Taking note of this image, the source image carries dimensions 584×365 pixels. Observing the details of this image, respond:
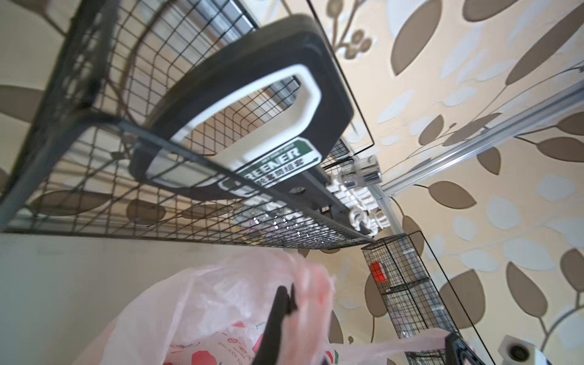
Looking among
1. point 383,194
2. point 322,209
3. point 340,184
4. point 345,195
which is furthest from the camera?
point 383,194

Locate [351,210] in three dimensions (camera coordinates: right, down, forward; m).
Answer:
(0.063, 0.028, 0.216)

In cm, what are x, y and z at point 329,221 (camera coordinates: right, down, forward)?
(4.2, 4.0, 22.4)

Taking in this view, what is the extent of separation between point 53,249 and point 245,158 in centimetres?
40.4

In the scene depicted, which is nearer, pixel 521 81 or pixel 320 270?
pixel 320 270

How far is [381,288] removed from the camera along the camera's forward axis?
54.0cm

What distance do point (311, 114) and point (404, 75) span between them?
0.942 feet

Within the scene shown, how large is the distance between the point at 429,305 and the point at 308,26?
2.247 ft

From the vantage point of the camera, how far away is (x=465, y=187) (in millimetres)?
583

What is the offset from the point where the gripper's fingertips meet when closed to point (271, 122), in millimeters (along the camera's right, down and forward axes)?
(-10, -81, 16)

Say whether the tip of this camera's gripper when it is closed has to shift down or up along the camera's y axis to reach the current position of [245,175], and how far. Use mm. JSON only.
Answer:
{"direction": "up", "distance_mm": 55}

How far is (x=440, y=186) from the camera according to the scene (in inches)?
24.24

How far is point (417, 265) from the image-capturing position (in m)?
0.571

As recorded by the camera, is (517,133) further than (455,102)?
Yes

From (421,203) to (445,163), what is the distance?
0.129 meters

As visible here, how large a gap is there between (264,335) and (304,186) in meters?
0.106

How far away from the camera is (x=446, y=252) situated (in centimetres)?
57.1

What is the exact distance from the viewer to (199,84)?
8.0 centimetres

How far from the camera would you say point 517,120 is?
0.534 m

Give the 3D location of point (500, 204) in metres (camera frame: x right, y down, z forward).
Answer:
(0.550, 0.055, 0.536)

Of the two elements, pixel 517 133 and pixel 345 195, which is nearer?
pixel 345 195

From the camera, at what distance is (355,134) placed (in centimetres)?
38.8

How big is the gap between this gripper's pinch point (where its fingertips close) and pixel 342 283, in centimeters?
70.1

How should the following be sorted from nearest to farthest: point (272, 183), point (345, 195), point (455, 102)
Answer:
point (272, 183)
point (345, 195)
point (455, 102)

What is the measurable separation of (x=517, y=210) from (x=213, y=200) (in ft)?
2.400

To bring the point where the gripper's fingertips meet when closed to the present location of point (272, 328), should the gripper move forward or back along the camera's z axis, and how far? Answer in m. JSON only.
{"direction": "back", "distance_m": 0.026}

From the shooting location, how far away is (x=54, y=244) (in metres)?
0.314
